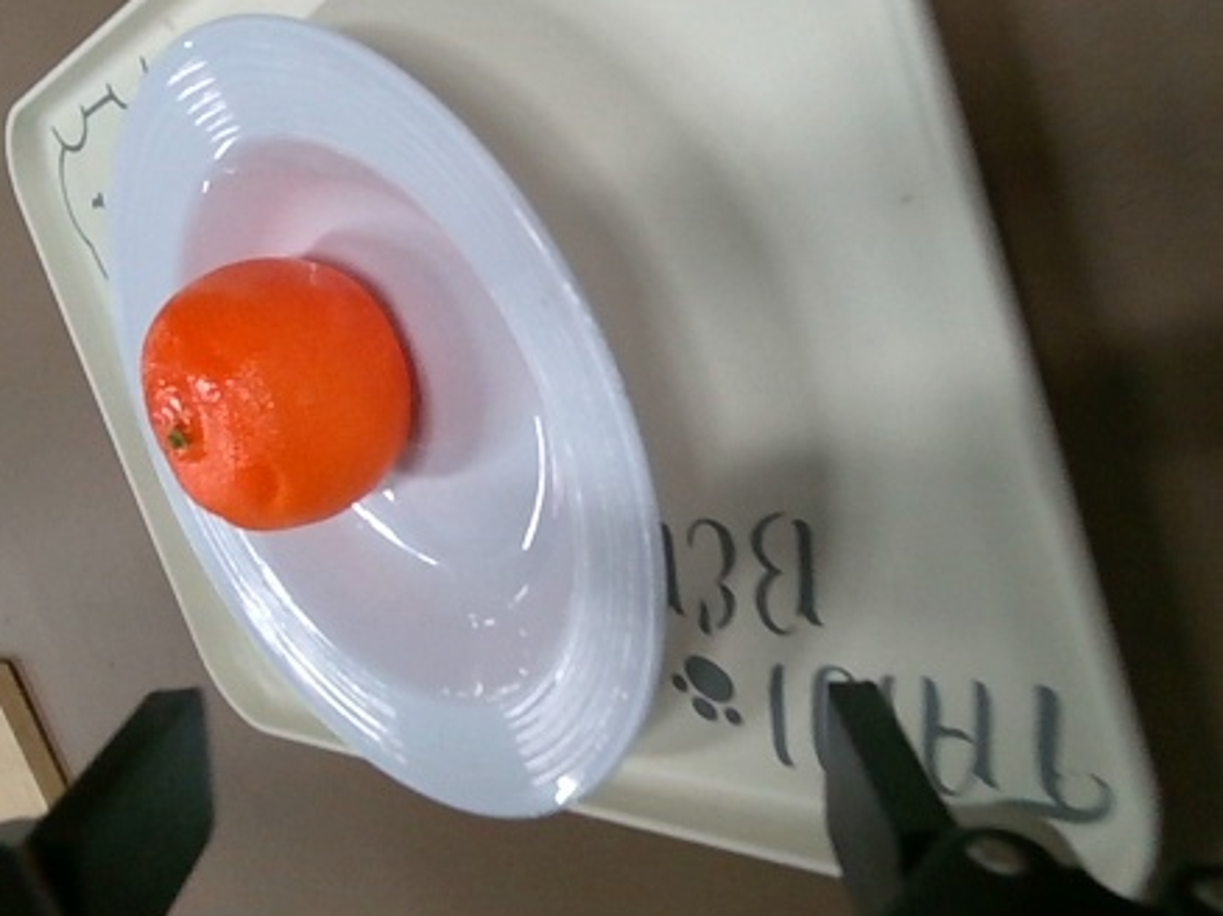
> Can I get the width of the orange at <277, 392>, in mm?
Side to side, the width of the orange at <277, 392> is about 68mm.
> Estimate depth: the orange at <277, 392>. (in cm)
From the lens, the orange at <277, 392> is about 27.1cm away.
